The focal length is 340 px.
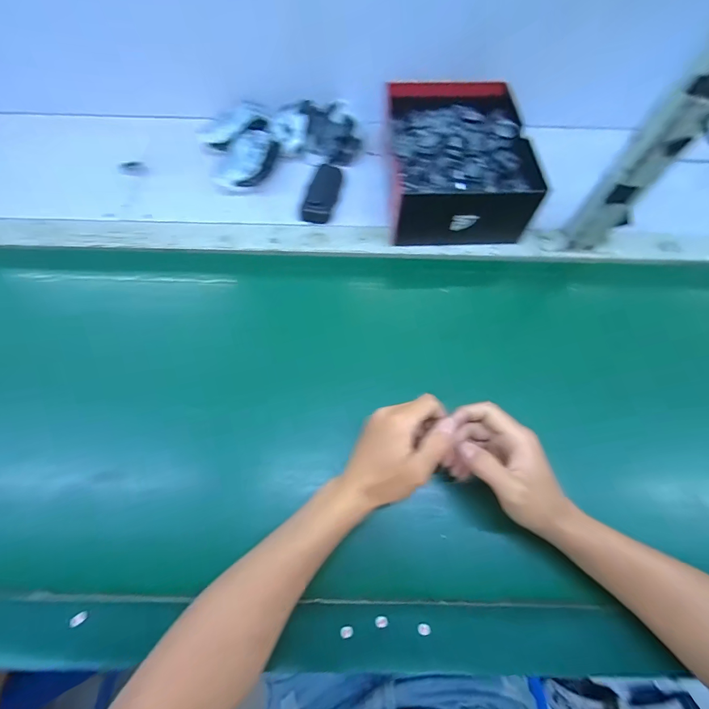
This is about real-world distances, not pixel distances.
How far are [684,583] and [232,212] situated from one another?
638 millimetres

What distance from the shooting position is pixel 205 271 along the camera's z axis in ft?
1.839

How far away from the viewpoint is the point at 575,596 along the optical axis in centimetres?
31.4

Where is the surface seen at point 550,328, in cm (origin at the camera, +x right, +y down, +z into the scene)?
(37.9, -5.1, 66.4)

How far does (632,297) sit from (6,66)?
5.041 feet

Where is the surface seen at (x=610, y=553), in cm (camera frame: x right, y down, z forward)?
(21.0, 16.3, 28.2)

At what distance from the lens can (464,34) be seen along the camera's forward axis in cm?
50.0

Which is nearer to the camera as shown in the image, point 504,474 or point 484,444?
point 504,474

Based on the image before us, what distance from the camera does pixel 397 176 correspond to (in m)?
0.464

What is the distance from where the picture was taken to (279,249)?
49.6cm

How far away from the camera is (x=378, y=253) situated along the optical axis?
49.1 cm

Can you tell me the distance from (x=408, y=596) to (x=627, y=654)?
0.623 feet

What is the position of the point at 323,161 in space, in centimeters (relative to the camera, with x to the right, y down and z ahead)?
(-5.0, -30.4, 54.3)

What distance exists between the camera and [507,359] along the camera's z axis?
0.713 meters

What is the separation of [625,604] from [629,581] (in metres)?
0.032

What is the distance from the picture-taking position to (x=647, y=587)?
279 millimetres

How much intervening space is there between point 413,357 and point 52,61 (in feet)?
4.201

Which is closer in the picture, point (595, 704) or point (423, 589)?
point (423, 589)

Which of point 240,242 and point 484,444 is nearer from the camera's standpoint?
point 484,444

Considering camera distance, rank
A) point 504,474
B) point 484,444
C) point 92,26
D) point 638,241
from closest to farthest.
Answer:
1. point 504,474
2. point 484,444
3. point 638,241
4. point 92,26

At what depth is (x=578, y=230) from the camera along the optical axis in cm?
46.6

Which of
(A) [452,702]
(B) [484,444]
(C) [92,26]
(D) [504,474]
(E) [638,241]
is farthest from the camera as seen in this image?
(C) [92,26]

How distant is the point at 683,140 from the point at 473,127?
0.235 m
